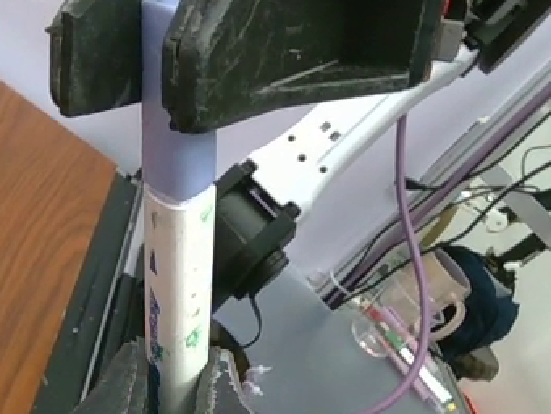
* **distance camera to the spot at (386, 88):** 144 mm
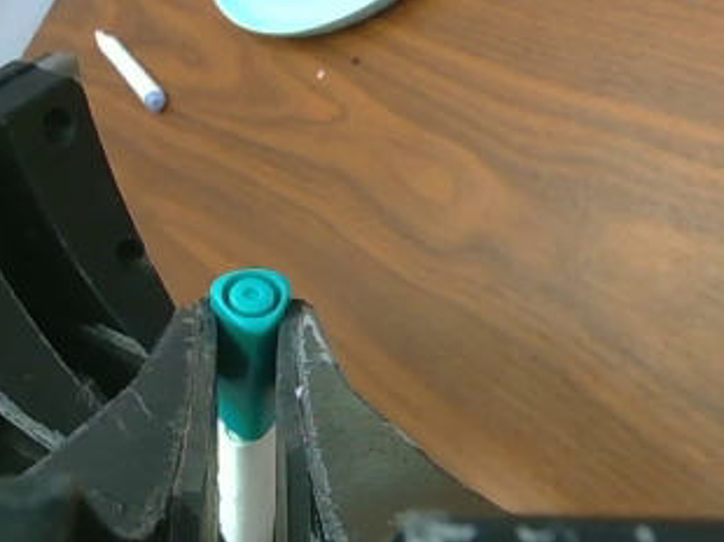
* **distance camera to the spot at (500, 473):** 342 mm
